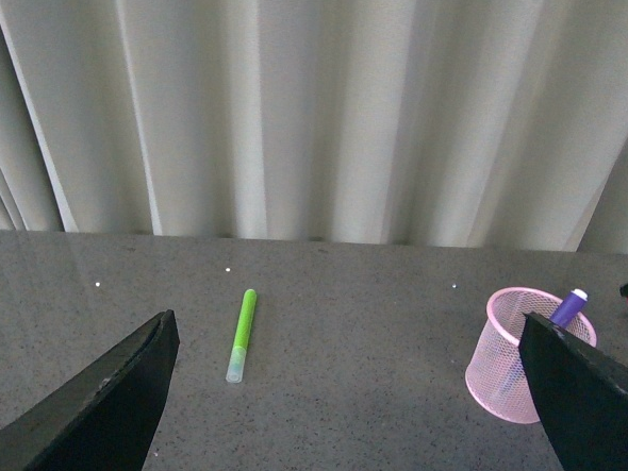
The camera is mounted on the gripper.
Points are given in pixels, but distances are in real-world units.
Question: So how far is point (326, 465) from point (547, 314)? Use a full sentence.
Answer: In the real scene, point (326, 465) and point (547, 314) are separated by 25.6 centimeters, point to point.

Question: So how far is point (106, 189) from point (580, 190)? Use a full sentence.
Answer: In the real scene, point (106, 189) and point (580, 190) are separated by 70.3 centimeters, point to point.

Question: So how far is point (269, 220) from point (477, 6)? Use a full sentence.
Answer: In the real scene, point (269, 220) and point (477, 6) are separated by 38.7 centimeters, point to point.

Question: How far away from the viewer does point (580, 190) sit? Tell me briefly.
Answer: Point (580, 190) lies at roughly 61.8 centimeters from the camera.

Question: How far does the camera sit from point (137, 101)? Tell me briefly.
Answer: The camera is separated from point (137, 101) by 52.9 centimeters.

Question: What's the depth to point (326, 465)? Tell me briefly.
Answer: Point (326, 465) has a depth from the camera of 35.5 centimeters.

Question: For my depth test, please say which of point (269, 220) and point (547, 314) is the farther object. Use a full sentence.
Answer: Of the two, point (269, 220) and point (547, 314), the farther is point (269, 220).

